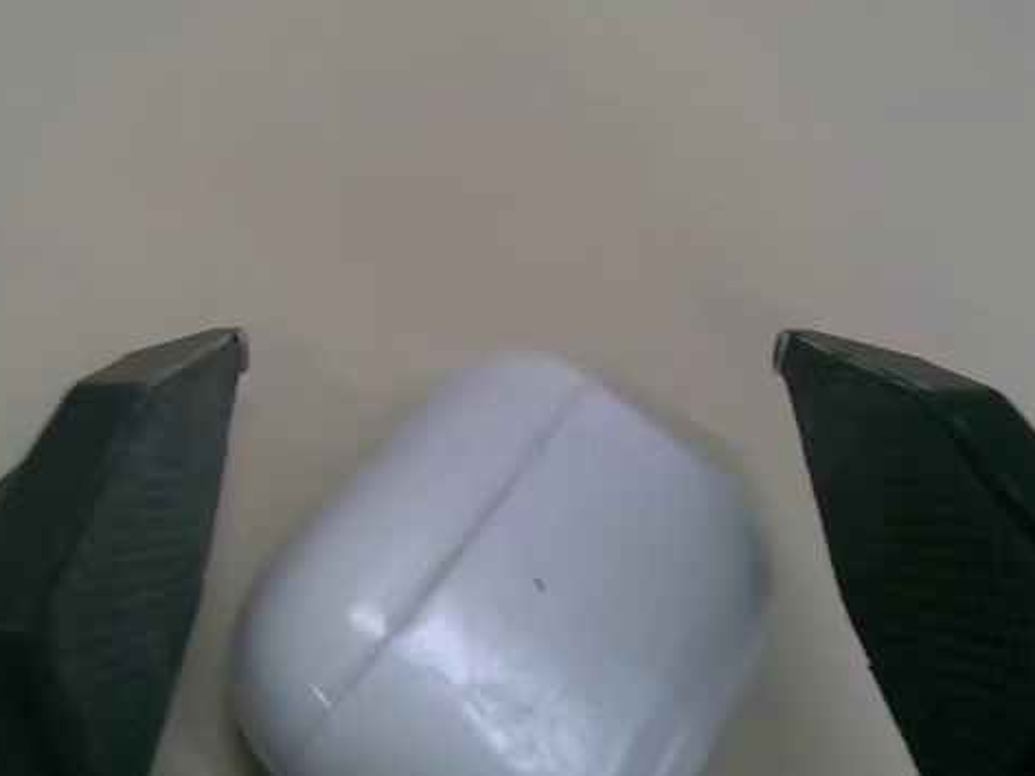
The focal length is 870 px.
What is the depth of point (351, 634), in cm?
7.6
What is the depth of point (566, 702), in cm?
7.7
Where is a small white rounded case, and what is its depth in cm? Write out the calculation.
Position in the image: (507, 617)
Opposite edges: (314, 520), (713, 745)
Span in the image = √((713 − 314)² + (745 − 520)²) = 458 px
Actual span ≈ 4.3 cm
Depth = focal length × actual span / span in the image = 870 × 4.3 / 458 = 8.2 cm
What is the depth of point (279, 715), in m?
0.074
